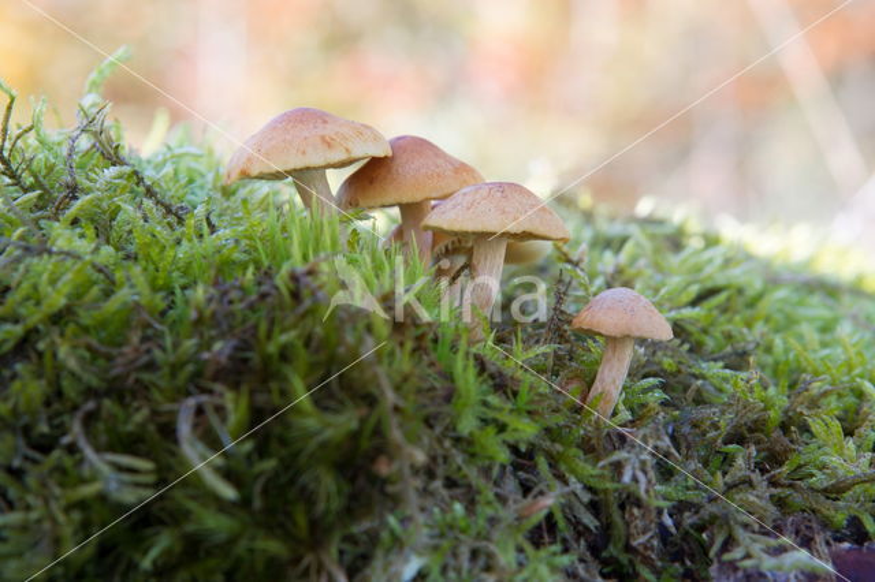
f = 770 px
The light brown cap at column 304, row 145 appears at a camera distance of 0.17 m.
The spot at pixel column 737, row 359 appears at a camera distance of 0.21 m.
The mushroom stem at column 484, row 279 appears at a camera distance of 0.18 m.
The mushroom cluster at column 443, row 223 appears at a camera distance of 0.16 m.
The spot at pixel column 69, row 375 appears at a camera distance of 0.13 m.
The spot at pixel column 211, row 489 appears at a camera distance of 0.12 m.
